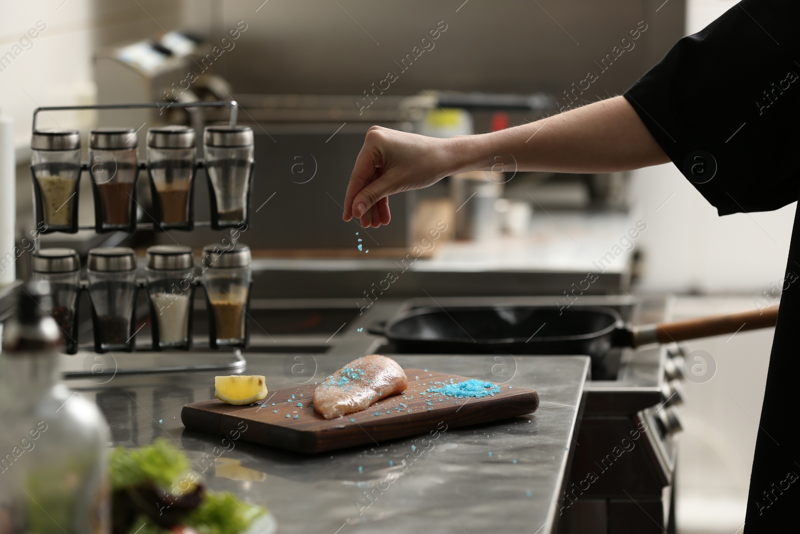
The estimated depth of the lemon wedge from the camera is 1.17 metres.
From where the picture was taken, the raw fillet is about 1.17 metres away.
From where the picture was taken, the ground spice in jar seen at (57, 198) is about 1.34 metres away.
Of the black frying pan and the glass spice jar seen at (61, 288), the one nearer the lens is the glass spice jar.
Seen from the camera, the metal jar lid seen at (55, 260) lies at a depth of 1.32 metres.
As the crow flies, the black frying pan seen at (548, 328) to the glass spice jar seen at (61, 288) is 0.58 metres.
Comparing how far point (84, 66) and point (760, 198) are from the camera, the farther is point (84, 66).
